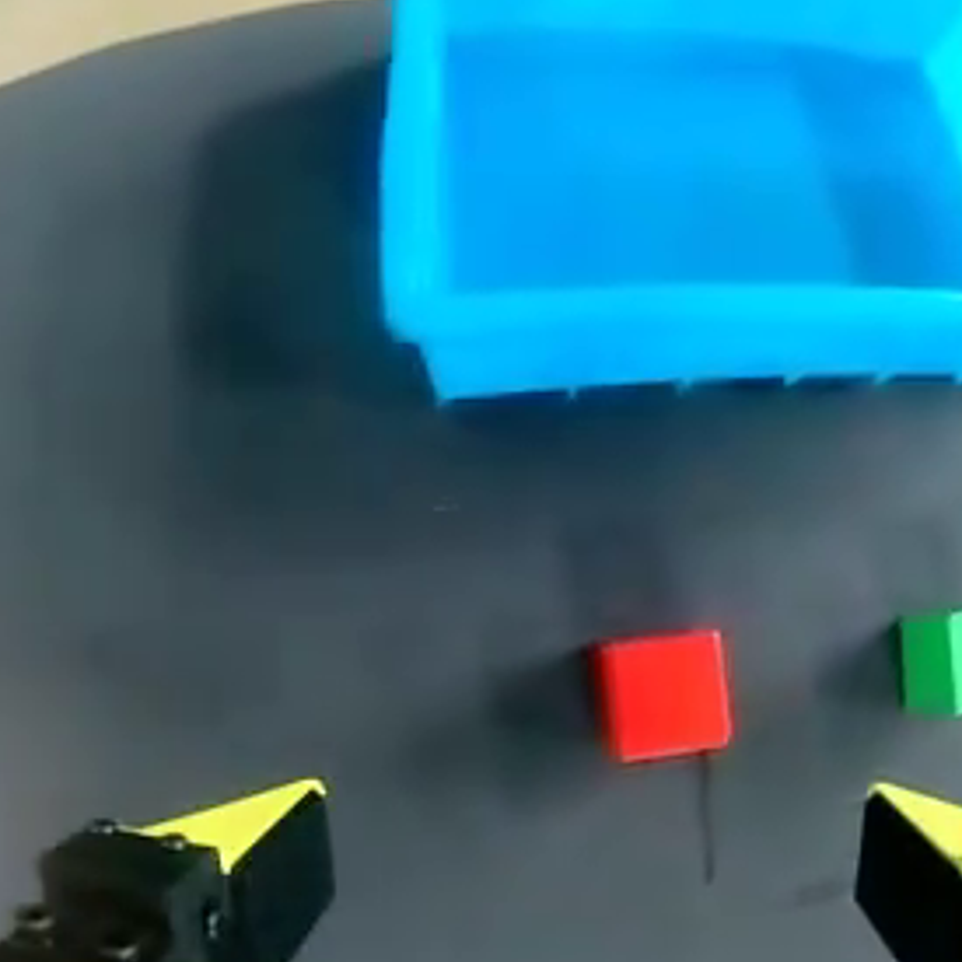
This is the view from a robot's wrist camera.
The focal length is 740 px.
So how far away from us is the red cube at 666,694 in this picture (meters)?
About 0.181 meters.

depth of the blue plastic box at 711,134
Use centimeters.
About 23.5 centimeters.

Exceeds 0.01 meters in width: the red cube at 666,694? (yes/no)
Yes.

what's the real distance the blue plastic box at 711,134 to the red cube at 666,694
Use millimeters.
About 192 millimeters.

